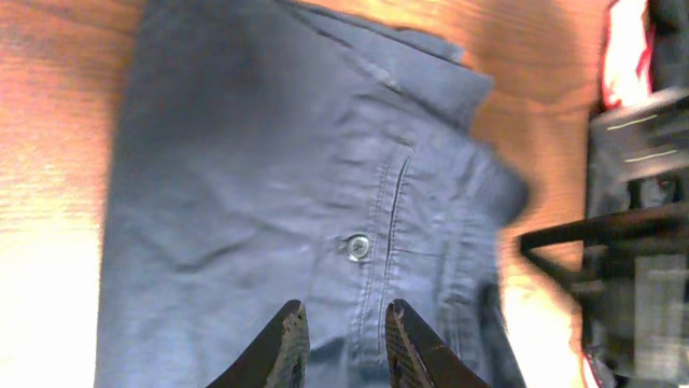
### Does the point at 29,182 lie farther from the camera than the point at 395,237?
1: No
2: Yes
1

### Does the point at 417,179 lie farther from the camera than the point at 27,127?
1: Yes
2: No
1

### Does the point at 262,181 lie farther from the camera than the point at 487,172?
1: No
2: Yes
1

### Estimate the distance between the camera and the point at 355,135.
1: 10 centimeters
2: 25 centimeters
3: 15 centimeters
2

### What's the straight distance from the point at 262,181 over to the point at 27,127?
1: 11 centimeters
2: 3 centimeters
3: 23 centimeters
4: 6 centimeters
1

